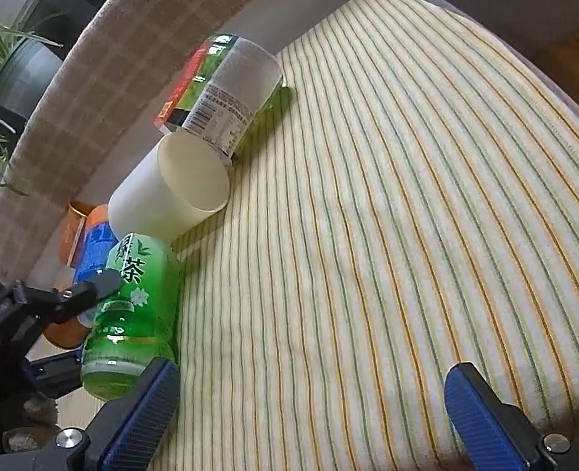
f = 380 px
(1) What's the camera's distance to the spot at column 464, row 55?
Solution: The camera is 0.196 metres from the spot at column 464, row 55.
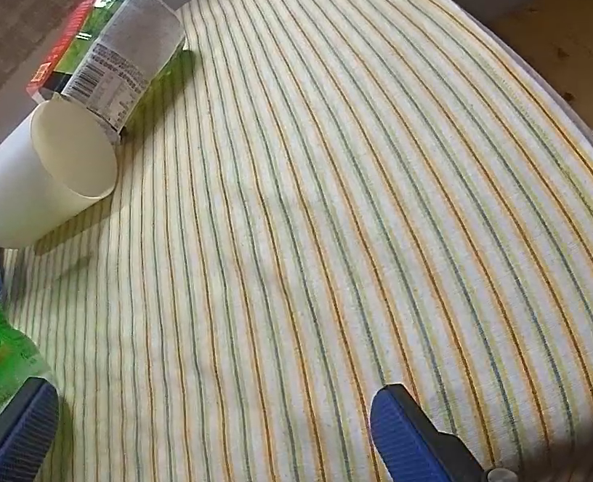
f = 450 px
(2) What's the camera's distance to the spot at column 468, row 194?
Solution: The camera is 0.156 metres from the spot at column 468, row 194.
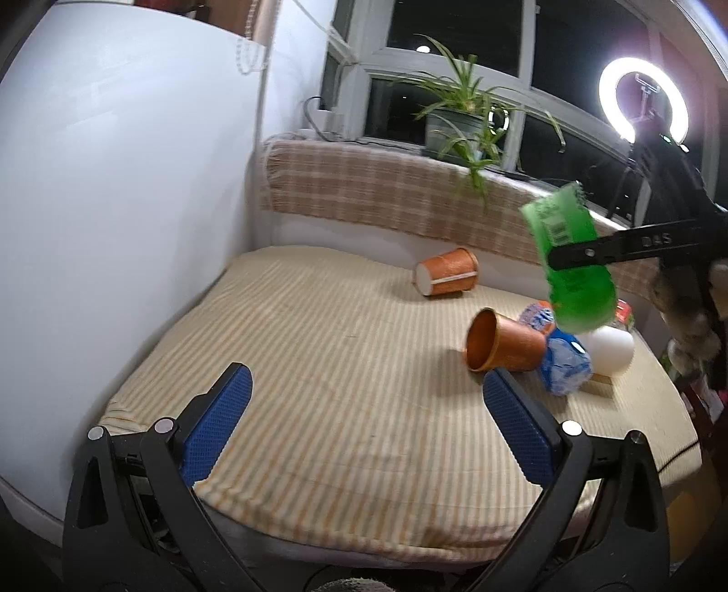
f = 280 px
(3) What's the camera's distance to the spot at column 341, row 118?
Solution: The camera is 0.626 metres from the spot at column 341, row 118.
